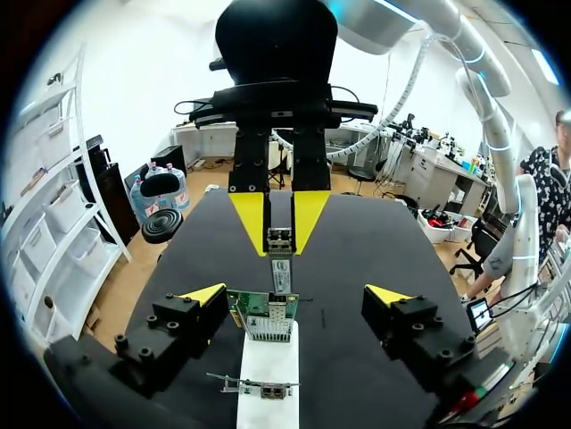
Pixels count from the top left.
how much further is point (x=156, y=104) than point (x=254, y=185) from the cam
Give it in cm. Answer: 147
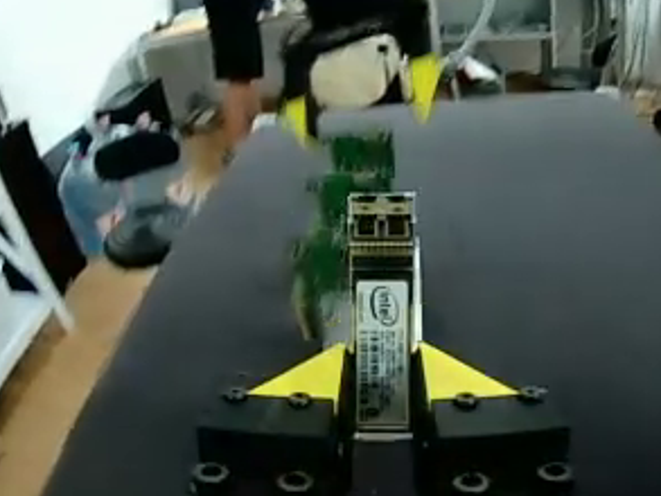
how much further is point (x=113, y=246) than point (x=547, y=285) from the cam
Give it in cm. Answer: 96
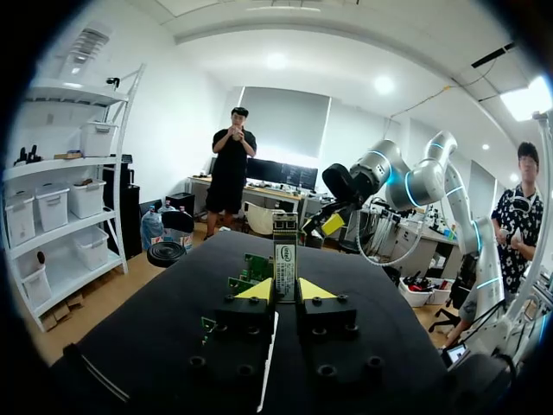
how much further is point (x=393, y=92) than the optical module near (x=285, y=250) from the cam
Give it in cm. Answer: 173
